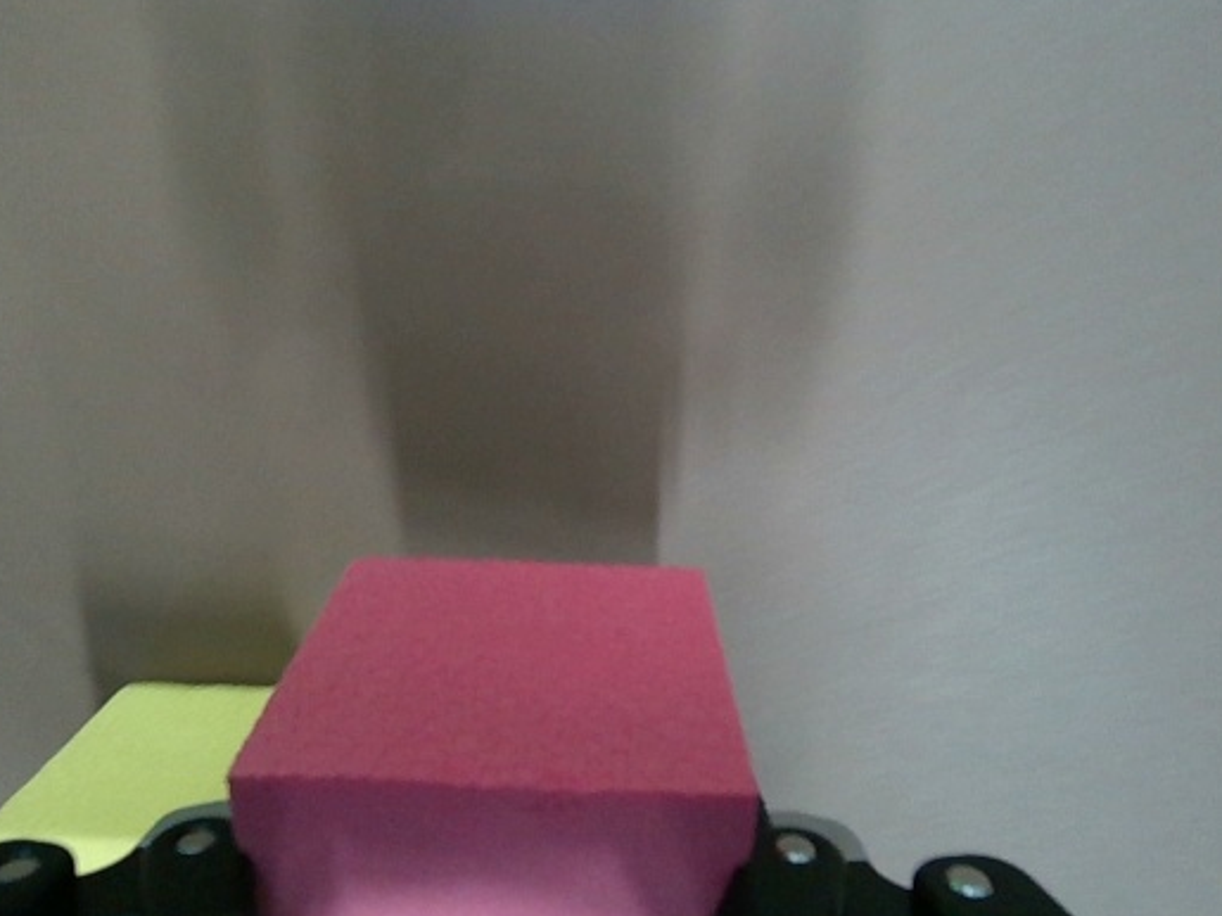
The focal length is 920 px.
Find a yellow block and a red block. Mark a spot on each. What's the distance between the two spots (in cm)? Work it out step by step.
Yellow block: pixel (153, 755), depth ≈ 22.1 cm
Red block: pixel (494, 786), depth ≈ 10.2 cm
Difference in the image plane ≈ 10.1 cm
Depth difference = 22.1 - 10.2 = 11.9 cm
Straight-line distance = √(difference in the image plane² + depth difference²) = √(10.1² + 11.9²) = 15.6 cm
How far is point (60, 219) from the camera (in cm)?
22.2
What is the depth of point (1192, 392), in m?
0.182
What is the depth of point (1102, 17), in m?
0.166
